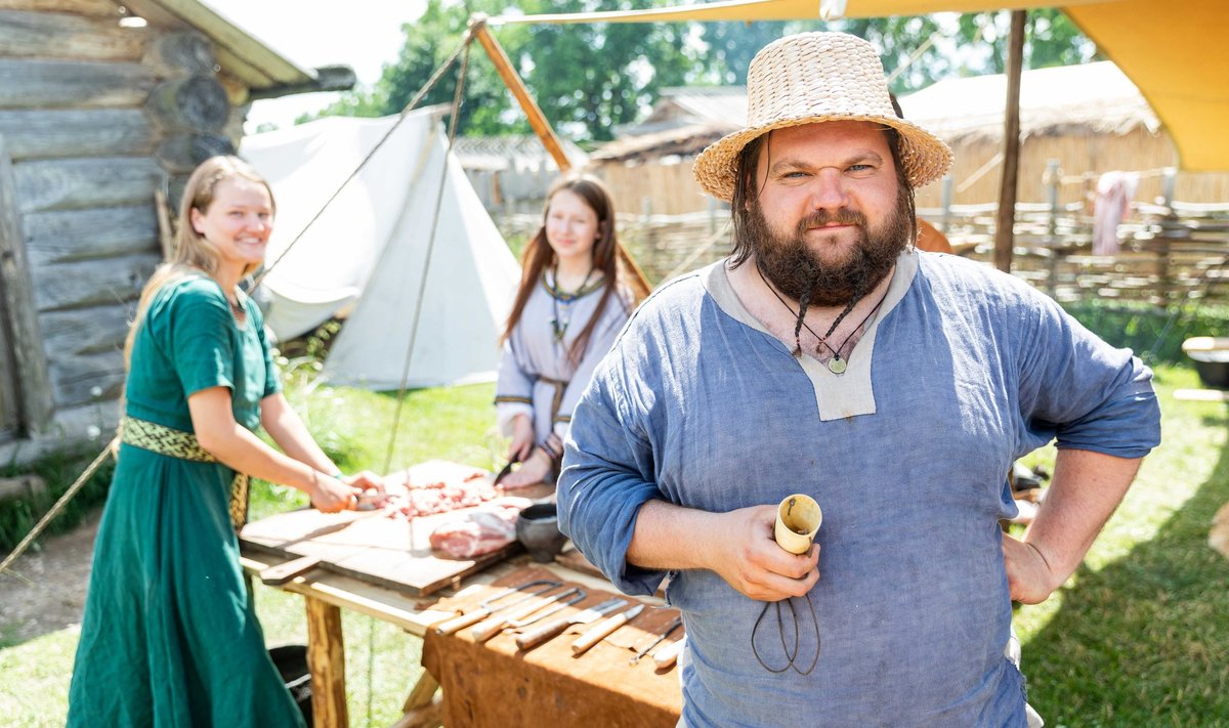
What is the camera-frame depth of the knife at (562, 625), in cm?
213.3
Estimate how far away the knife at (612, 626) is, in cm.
210.0
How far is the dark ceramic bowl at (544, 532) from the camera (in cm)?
250.8
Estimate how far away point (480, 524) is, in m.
2.529
